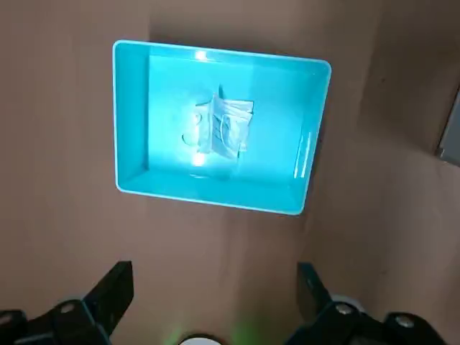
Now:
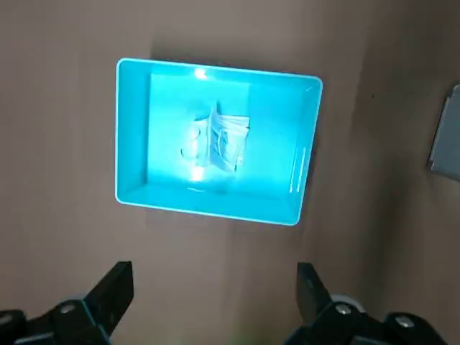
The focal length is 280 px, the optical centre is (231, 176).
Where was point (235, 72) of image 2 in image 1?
[238, 55]
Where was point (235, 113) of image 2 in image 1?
[238, 98]
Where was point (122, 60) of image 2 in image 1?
[119, 41]
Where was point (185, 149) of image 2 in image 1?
[186, 135]
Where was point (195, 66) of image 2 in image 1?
[196, 48]
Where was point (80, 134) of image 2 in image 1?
[77, 119]
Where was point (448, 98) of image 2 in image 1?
out of view
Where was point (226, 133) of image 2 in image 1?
[228, 118]
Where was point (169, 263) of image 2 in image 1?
[171, 250]
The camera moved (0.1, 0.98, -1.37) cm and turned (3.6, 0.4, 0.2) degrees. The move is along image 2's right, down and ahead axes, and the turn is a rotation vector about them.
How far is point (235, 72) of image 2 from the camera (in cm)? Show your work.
Same point in image 1: (238, 55)
Lens distortion: small
Without the rotation = (238, 55) rotated by (-3.6, -0.4, -0.2) degrees = (236, 75)
Parallax in y = 75 - 72 = 3 px, too small to triangulate
Estimated depth ≈ 44.8 cm
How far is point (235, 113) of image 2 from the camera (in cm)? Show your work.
Same point in image 1: (238, 98)
Lens distortion: small
Without the rotation = (238, 98) rotated by (-3.6, -0.4, -0.2) degrees = (236, 117)
Parallax in y = 117 - 113 = 4 px, too small to triangulate
Estimated depth ≈ 52.7 cm
